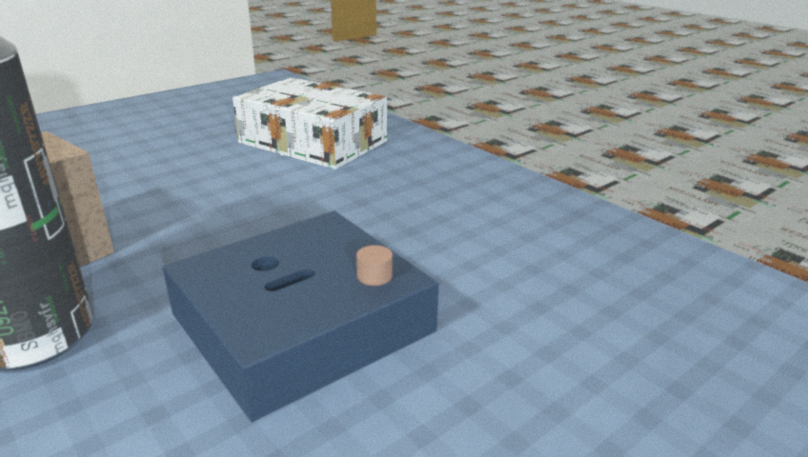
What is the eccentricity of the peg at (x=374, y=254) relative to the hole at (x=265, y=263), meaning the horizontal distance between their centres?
5.3 centimetres
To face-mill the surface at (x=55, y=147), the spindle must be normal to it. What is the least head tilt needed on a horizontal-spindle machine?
90°
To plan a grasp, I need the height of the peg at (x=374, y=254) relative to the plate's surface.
1.1 centimetres
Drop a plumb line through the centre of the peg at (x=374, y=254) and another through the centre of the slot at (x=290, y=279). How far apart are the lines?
3.8 centimetres
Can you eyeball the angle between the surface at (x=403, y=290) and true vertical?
89°
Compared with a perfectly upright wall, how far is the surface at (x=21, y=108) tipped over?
0°
